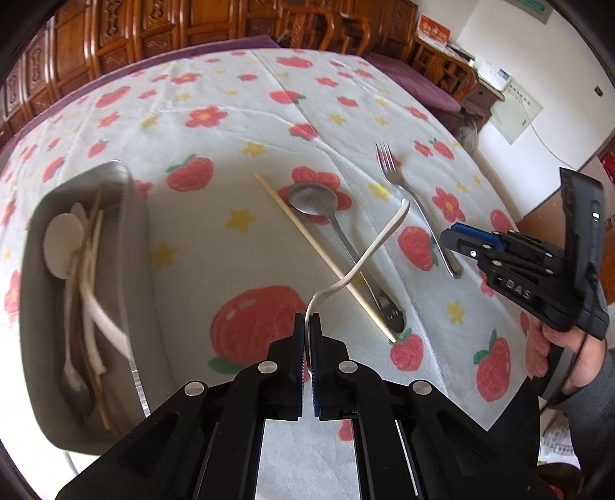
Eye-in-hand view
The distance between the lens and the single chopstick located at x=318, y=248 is 0.194 meters.
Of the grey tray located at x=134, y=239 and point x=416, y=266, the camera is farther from point x=416, y=266.
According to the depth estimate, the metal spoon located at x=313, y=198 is 0.208 meters from the camera.
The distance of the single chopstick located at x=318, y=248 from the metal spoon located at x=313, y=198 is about 0.049 meters.
